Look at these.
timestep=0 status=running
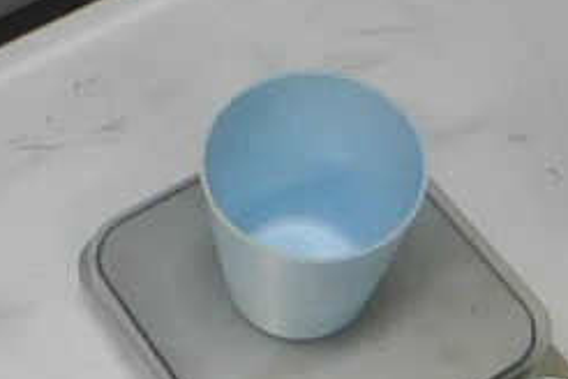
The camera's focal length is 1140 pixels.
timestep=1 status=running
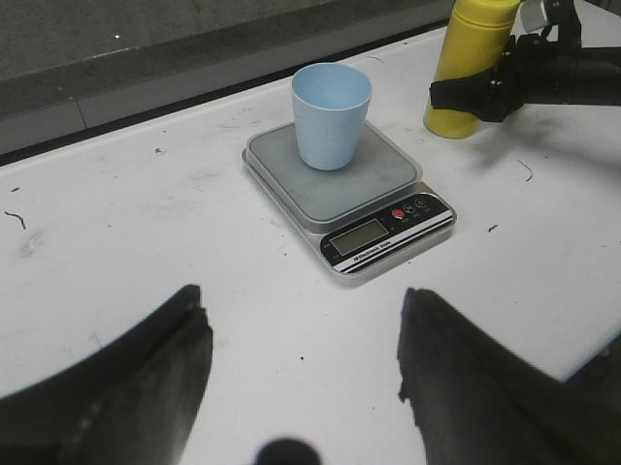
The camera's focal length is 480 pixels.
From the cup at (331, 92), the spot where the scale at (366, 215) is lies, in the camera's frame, 3.4 centimeters to the right, 11.9 centimeters down and 0.6 centimeters back.
